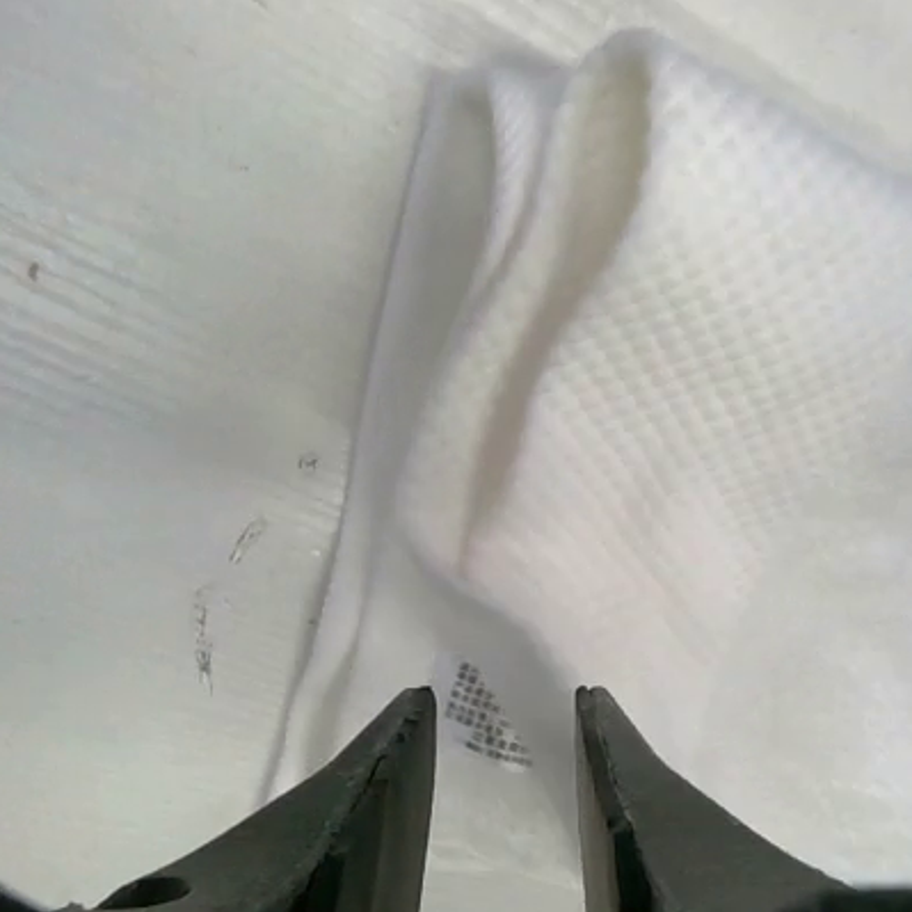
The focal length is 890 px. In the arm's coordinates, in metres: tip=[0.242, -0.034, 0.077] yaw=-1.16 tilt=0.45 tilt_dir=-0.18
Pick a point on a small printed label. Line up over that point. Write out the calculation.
Small printed label: at (478, 714)
Going straight down, the gripper lands at: (451, 548)
Error right in the image ≈ 0.006 m
Error up in the image ≈ -0.052 m
Image right, in the arm's axes = (cos(yaw), sin(yaw)) = (cos(-1.16), sin(-1.16)) = (0.399, -0.917)
Image up, in the arm's axes = (-sin(yaw), cos(yaw)) = (0.917, 0.399)
Move = error right × image right + error up × image up = 0.006 × (0.399, -0.917) + (-0.052) × (0.917, 0.399) = (-0.045, -0.026) m
New position = tip + move = (0.242, -0.034) + (-0.045, -0.026) = (0.197, -0.060) m
Length of the move = √((-0.045)² + (-0.026)²) = 0.052 m
Lined up before moving (within 0.02 m)? 0.052 ≥ 0.02, so no
